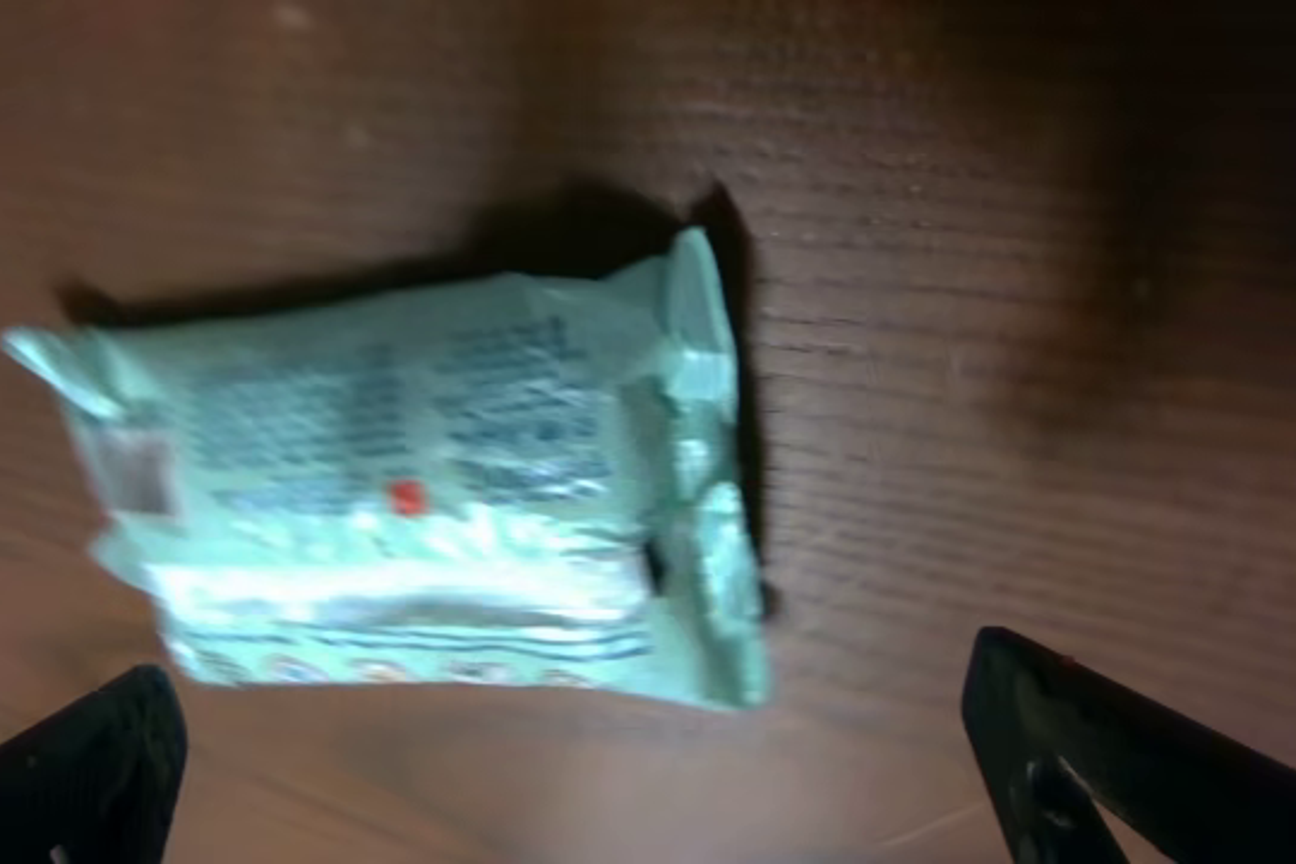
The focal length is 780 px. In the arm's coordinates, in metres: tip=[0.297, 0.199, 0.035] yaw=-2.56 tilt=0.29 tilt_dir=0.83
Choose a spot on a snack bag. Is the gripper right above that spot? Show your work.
Snack bag: at (411, 471)
Spot straight below the gripper: (600, 581)
Error right in the image ≈ -0.028 m
Error up in the image ≈ 0.015 m
Image right, in the arm's axes = (cos(yaw), sin(yaw)) = (cos(-2.56), sin(-2.56)) = (-0.836, -0.549)
Image up, in the arm's axes = (-sin(yaw), cos(yaw)) = (0.549, -0.836)
Move = error right * image right + error up * image up = -0.028 * (-0.836, -0.549) + 0.015 * (0.549, -0.836) = (0.032, 0.003) m
New position = tip + move = (0.297, 0.199) + (0.032, 0.003) = (0.329, 0.202) m
Distance to move = sqrt(0.032^2 + 0.003^2) = 0.032 m
Lined up (within 0.02 m)? 0.032 >= 0.02, so no
